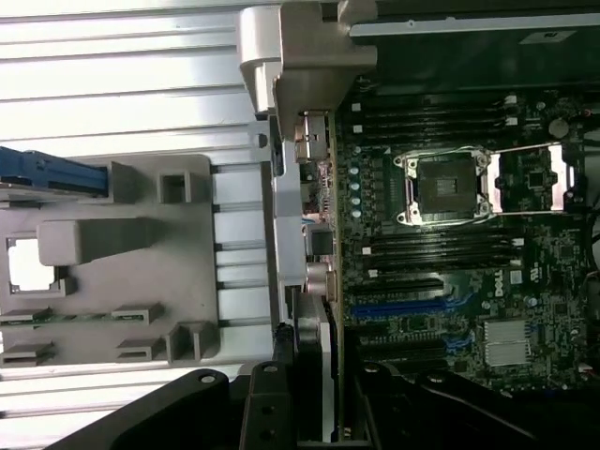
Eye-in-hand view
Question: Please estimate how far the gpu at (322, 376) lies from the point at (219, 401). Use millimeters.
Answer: around 36 mm

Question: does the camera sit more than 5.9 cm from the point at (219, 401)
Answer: yep

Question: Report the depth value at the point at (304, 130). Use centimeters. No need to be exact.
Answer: around 13 cm

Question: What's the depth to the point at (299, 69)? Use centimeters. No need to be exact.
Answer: around 10 cm

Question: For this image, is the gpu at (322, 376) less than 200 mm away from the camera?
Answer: yep

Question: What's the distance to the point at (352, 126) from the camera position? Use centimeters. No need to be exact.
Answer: around 35 cm

